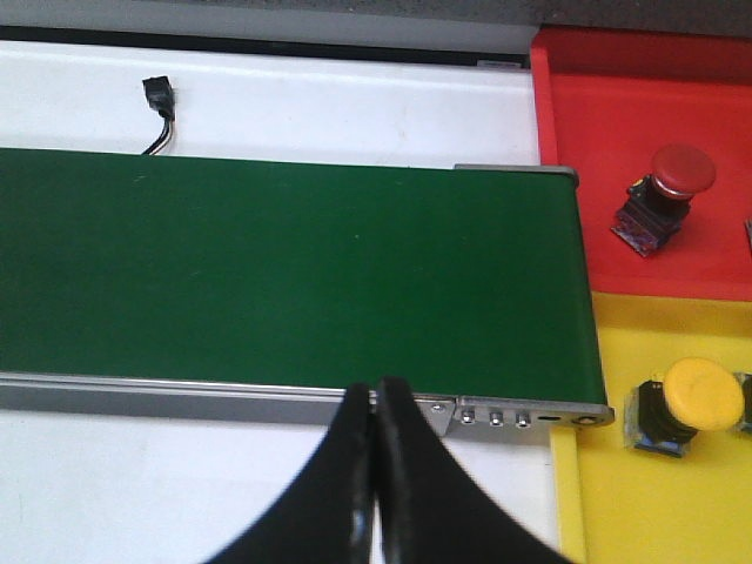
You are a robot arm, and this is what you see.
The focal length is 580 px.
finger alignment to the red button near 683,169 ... right: 187 millimetres; up: 2 millimetres
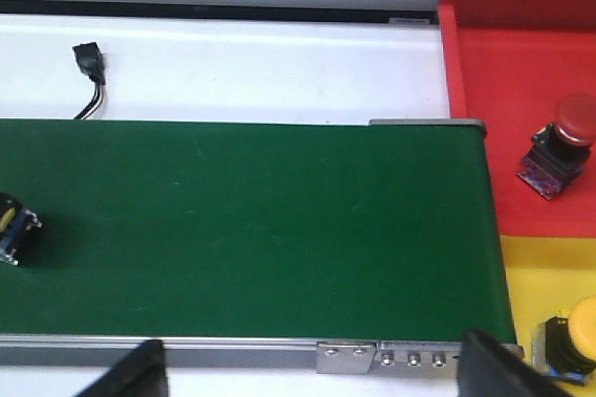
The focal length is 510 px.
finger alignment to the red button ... right: 176 millimetres; up: 22 millimetres
